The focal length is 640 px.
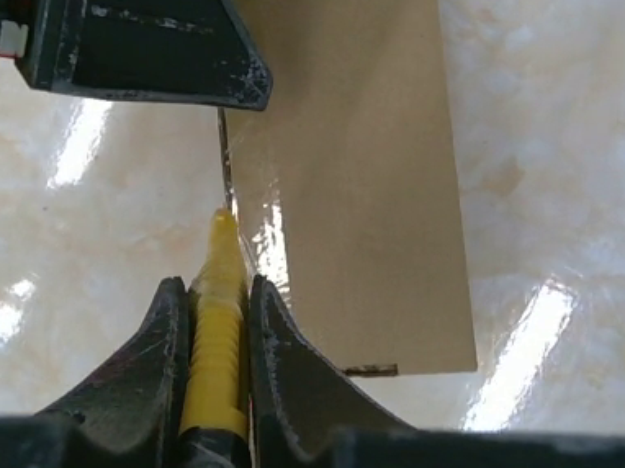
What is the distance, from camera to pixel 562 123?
30.1 centimetres

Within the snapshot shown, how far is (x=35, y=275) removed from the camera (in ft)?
1.100

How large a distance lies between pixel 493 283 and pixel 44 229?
230 millimetres

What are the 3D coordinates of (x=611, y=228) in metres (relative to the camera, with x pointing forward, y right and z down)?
(0.301, 0.133, -0.003)

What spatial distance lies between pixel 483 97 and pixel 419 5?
67 mm

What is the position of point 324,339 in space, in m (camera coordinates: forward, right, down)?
(0.266, 0.004, 0.043)

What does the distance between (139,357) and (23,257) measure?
27.3cm

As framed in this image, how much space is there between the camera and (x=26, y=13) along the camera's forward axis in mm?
168

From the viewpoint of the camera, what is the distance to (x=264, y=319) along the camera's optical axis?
11.6cm

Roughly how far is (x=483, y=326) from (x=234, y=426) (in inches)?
9.25

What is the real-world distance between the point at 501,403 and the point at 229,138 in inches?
6.91

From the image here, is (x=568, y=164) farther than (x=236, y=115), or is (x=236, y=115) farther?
(x=568, y=164)

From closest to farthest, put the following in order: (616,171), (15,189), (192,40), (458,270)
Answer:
1. (192,40)
2. (458,270)
3. (616,171)
4. (15,189)

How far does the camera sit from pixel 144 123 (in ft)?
1.062

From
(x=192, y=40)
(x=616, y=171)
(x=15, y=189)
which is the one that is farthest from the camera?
(x=15, y=189)

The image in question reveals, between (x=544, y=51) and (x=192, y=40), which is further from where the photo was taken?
(x=544, y=51)

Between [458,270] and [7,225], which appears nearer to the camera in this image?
[458,270]

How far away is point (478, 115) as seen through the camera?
1.000 feet

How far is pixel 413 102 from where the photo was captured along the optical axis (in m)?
0.257

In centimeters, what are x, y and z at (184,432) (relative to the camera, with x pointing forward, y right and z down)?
(9.1, -1.8, 2.8)

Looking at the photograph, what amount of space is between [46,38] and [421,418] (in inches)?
9.49

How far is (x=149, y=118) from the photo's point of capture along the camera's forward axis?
1.060 ft

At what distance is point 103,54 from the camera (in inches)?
7.12
